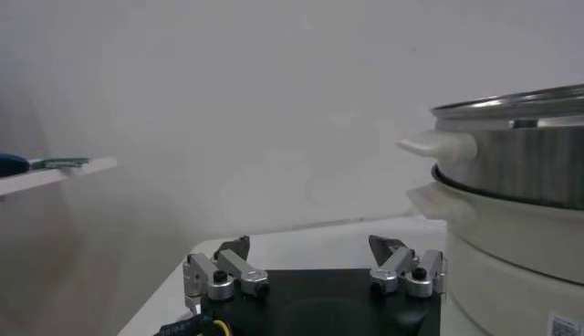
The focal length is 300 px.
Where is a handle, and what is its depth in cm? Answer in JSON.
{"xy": [441, 145], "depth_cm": 26.8}
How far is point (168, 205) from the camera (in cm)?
64.8
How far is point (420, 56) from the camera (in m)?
0.564
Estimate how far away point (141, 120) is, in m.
0.612
